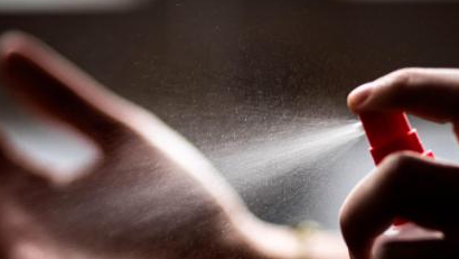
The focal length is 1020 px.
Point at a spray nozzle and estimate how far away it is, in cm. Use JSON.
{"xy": [390, 135], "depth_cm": 25.5}
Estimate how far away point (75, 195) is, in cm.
39.1
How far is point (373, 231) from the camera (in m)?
0.256
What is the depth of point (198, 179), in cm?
35.1
